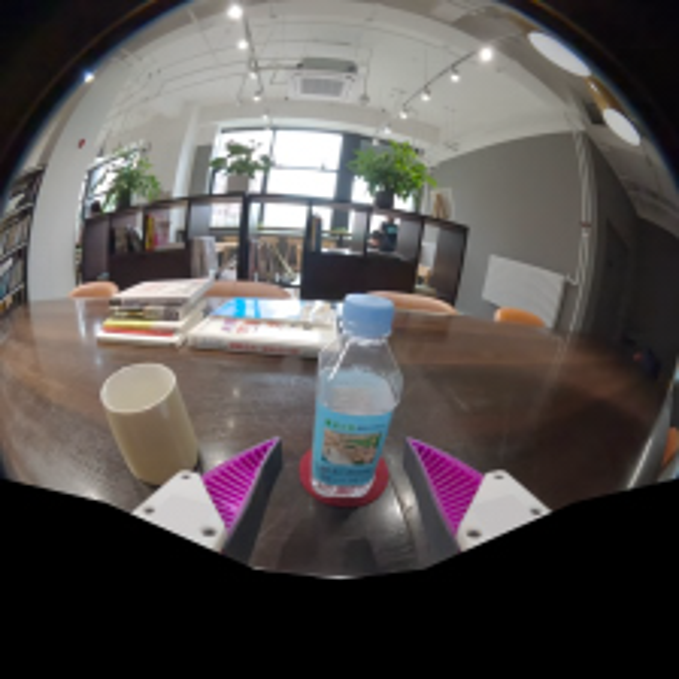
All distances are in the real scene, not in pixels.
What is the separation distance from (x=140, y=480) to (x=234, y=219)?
6.253m

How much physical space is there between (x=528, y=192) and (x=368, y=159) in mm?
2630

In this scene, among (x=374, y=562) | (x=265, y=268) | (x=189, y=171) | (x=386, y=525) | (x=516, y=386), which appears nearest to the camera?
(x=374, y=562)

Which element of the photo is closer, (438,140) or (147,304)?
(147,304)

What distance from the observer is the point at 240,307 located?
56.7cm

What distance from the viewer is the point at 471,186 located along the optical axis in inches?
148.19

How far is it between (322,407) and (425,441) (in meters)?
0.181

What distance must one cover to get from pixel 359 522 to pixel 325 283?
149.2cm

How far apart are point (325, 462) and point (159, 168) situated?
6.385 metres

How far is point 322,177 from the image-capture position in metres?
5.156

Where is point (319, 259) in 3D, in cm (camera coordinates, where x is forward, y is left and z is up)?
(151.7, 12.1, 46.9)

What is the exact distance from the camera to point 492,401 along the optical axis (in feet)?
1.245

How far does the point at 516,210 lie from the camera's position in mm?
2766

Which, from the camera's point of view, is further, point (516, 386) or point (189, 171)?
point (189, 171)

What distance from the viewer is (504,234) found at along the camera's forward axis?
10.222ft

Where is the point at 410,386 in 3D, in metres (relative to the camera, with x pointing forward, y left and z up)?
(0.409, -0.112, -0.076)

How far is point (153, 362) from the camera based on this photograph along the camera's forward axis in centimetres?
36.8

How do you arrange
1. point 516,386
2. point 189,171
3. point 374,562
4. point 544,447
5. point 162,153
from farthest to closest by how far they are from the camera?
point 189,171 → point 162,153 → point 516,386 → point 544,447 → point 374,562

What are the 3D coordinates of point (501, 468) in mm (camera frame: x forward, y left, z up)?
(241, -191, -153)

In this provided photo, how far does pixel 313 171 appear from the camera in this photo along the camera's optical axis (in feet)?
16.618

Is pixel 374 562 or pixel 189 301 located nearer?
pixel 374 562

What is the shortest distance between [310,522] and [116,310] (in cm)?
57.0

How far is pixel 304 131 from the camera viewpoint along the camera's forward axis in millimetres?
4603
